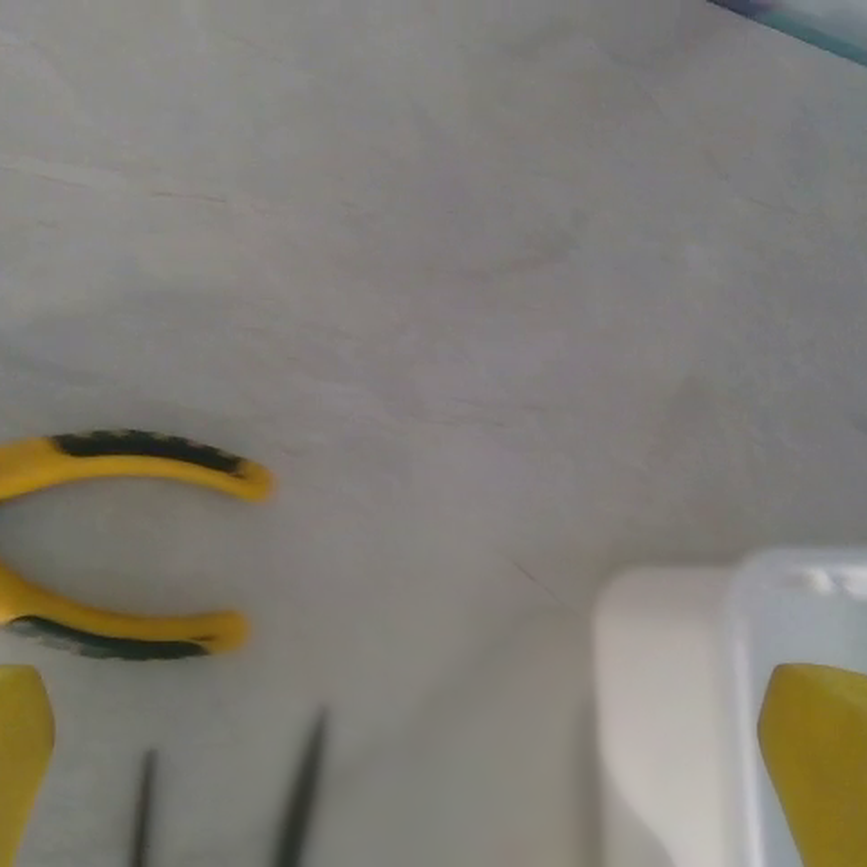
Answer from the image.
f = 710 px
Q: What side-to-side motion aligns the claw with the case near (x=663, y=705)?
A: 8.2 centimetres right
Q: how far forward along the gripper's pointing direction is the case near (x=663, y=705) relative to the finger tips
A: 9.4 centimetres
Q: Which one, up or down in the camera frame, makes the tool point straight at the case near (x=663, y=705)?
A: down
